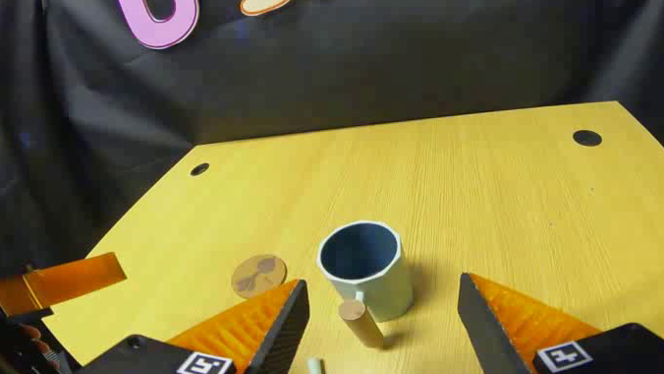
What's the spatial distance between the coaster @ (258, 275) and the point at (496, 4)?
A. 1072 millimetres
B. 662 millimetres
B.
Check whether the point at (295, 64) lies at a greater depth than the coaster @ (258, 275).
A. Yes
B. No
A.
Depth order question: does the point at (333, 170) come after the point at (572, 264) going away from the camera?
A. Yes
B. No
A.
